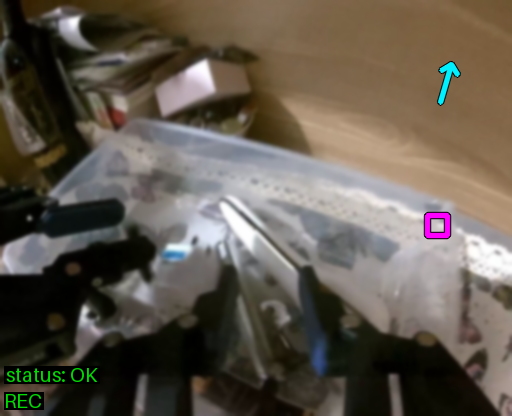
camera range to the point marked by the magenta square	5.1 inches
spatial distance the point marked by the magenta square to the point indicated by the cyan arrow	5.8 inches
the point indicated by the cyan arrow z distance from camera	5.7 inches
